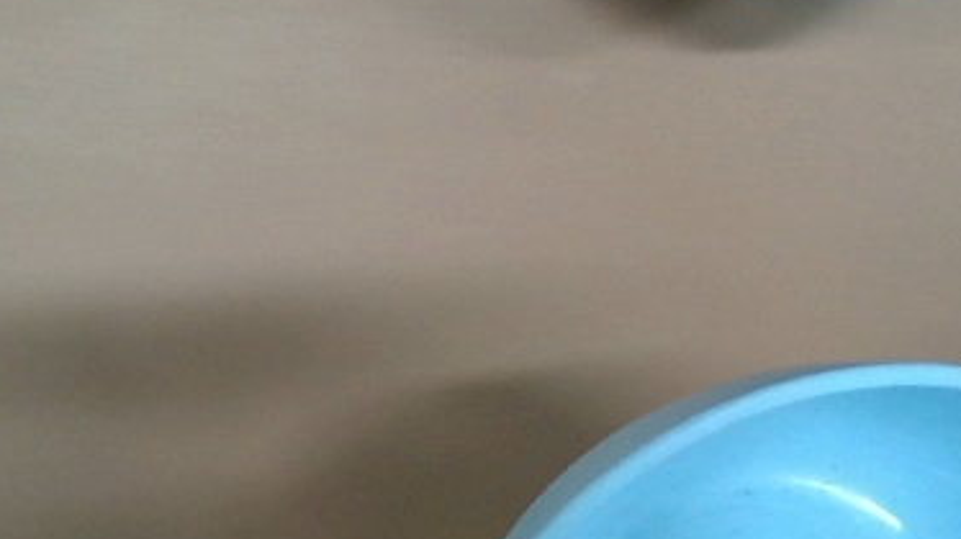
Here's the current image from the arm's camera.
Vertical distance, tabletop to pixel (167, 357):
0 centimetres
